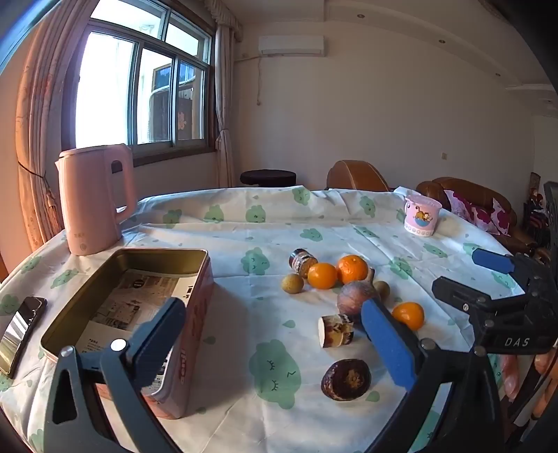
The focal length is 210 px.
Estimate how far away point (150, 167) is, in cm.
130.6
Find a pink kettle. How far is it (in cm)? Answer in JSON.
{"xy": [91, 219], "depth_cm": 30.8}
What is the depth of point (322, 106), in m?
2.129
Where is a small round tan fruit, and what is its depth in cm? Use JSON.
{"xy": [291, 283], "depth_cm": 25.5}
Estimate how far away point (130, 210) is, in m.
0.380
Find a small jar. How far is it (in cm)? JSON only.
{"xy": [301, 260], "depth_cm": 28.3}
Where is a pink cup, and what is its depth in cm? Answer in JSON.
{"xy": [421, 209], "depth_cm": 41.2}
